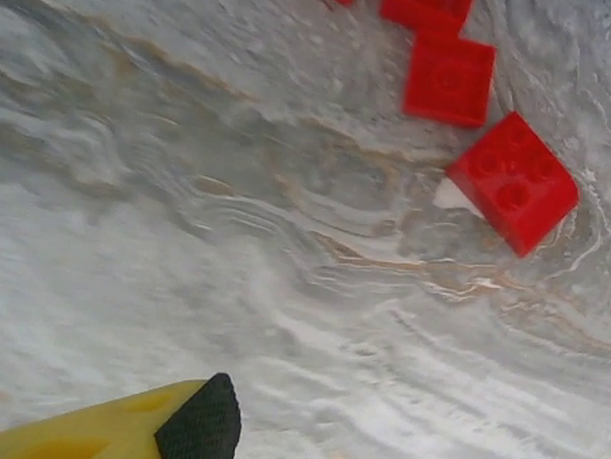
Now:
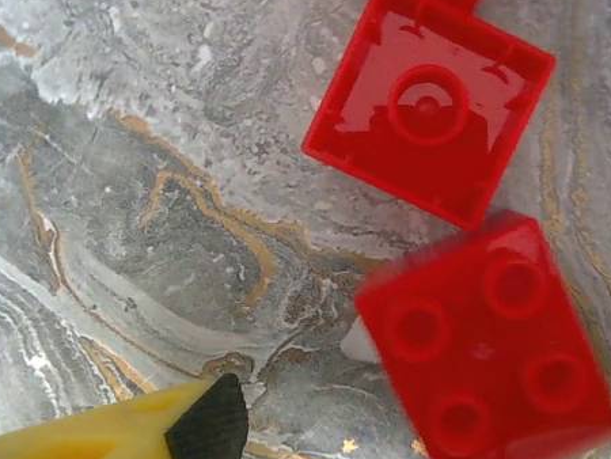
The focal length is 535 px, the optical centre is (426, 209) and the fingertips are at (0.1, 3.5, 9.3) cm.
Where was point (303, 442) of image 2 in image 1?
[428, 256]
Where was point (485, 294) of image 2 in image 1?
[509, 141]
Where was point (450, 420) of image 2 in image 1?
[508, 196]
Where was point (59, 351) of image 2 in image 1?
[299, 240]
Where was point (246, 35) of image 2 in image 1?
[353, 70]
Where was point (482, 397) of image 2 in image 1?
[520, 181]
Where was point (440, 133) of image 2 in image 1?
[457, 88]
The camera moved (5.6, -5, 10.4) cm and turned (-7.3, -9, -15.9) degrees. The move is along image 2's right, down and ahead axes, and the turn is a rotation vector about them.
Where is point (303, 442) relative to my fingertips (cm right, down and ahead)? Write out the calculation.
In image 1: (428, 256)
Lens distortion: small
With the camera's turn undone = (428, 256) rotated by (7.3, 9, 15.9) degrees = (508, 199)
Disparity in y = 199 - 442 = -243 px
Pixels from centre = 199 - 209 = -10 px
Depth = (focal length * move down - pixels from centre * move ahead) / disparity = (535 * (-5) - (-10) * 10.4) / (-243) = (-2675 - (-104)) / (-243) = -2571 / (-243) = 10.6 cm
Right of the camera = (x - centre x) * depth / focal length = (303 - 426) * 10.6 / 535 = -2.4 cm
Down from the camera = (y - centre y) * depth / focal length = (442 - 209) * 10.6 / 535 = 4.6 cm
Offset = (right, down, depth) - fingertips = (-2.4, 4.6, 10.6) - (0.1, 3.5, 9.3) = (-2.5, 1.1, 1.3) cm
Between the fingers? maybe
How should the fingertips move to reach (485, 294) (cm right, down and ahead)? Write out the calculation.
In image 1: (509, 141)
Lens distortion: small
With the camera's turn undone = (509, 141) rotated by (7.3, 9, 15.9) degrees = (626, 106)
Disparity in y = 106 - 294 = -188 px
Pixels from centre = 106 - 209 = -103 px
Depth = (focal length * move down - pixels from centre * move ahead) / disparity = (535 * (-5) - (-103) * 10.4) / (-188) = (-2675 - (-1071.2)) / (-188) = -1603.8 / (-188) = 8.5 cm
Right of the camera = (x - centre x) * depth / focal length = (485 - 426) * 8.5 / 535 = 0.9 cm
Down from the camera = (y - centre y) * depth / focal length = (294 - 209) * 8.5 / 535 = 1.4 cm
Offset = (right, down, depth) - fingertips = (0.9, 1.4, 8.5) - (0.1, 3.5, 9.3) = (0.8, -2.1, -0.8) cm
Between the fingers? no
